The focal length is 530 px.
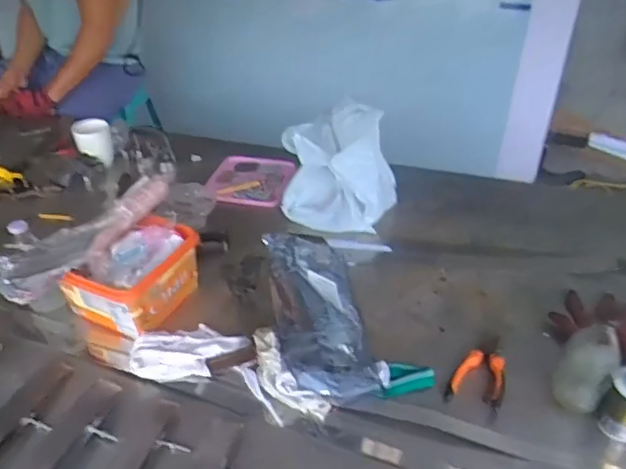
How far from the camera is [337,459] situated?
0.72m

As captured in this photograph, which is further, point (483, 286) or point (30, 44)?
point (30, 44)

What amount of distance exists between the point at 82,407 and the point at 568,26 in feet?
6.89

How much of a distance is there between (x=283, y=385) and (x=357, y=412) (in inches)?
4.56

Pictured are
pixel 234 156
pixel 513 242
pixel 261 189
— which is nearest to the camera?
pixel 513 242

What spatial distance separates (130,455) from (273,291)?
32.5cm

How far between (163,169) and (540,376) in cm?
98.7

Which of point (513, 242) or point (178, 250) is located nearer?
point (178, 250)

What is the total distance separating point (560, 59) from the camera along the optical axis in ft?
6.83

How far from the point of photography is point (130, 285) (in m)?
0.84

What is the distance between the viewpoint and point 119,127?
152.6 cm

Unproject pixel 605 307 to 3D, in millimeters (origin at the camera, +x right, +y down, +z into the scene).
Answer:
(491, 124, 894)

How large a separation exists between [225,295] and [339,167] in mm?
371

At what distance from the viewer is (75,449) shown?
722 millimetres

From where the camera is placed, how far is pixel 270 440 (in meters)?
0.73

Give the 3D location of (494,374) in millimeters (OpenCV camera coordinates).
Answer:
(277, 213, 811)

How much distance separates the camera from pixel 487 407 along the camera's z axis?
767 mm

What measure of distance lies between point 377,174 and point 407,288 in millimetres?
256

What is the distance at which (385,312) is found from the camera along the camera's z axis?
96.0 centimetres

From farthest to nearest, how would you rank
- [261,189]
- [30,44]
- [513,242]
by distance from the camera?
[30,44] → [261,189] → [513,242]

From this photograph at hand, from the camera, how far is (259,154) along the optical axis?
1.43 metres

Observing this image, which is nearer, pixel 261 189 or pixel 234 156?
pixel 261 189

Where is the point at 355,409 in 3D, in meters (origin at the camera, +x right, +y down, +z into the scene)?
(0.061, 0.248, 0.756)
